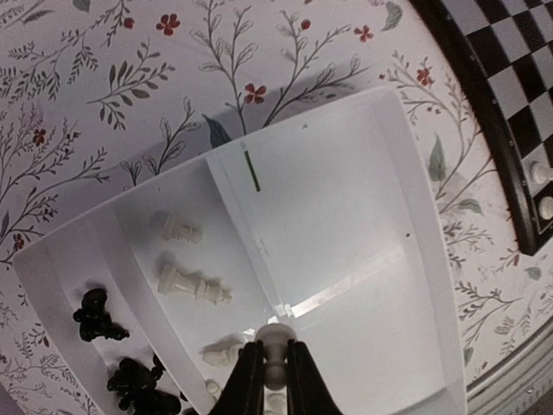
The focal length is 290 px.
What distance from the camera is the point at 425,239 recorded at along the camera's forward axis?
0.167 meters

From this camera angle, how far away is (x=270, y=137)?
17.1 centimetres

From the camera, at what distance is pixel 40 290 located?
0.539 ft

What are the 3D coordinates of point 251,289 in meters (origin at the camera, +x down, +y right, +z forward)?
(0.054, -0.014, 0.182)

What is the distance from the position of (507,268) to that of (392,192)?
13.1 centimetres

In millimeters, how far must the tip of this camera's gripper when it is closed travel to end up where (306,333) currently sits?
102

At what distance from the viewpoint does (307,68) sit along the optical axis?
0.168 meters

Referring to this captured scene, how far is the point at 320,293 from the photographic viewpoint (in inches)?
7.21

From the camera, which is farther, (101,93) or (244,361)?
(101,93)

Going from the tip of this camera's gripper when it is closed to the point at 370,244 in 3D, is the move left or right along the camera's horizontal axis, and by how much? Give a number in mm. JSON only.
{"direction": "right", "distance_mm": 61}

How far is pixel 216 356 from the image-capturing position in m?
0.187

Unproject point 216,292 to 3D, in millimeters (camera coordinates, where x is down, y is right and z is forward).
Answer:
(57, -37, 181)

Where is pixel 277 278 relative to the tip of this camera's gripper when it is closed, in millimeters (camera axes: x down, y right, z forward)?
(-5, 2, 88)

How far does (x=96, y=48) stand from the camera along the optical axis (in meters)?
0.163

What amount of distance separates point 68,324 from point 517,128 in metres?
0.364

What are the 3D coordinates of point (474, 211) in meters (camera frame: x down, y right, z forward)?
(0.006, 0.145, 0.179)

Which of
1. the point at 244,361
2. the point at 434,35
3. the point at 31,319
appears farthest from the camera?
the point at 31,319

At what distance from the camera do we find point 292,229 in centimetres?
17.8

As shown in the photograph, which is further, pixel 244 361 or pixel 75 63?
pixel 75 63

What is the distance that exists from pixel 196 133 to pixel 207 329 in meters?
0.129

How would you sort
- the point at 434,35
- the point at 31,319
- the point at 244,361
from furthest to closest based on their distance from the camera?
the point at 31,319 > the point at 434,35 > the point at 244,361

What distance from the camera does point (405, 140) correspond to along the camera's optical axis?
0.494ft

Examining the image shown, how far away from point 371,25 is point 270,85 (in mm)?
81

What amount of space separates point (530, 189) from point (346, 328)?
17.3 centimetres

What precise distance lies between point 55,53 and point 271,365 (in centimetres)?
24.8

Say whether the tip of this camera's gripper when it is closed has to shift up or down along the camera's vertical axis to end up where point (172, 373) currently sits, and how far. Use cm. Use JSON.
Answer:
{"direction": "down", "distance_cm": 5.9}
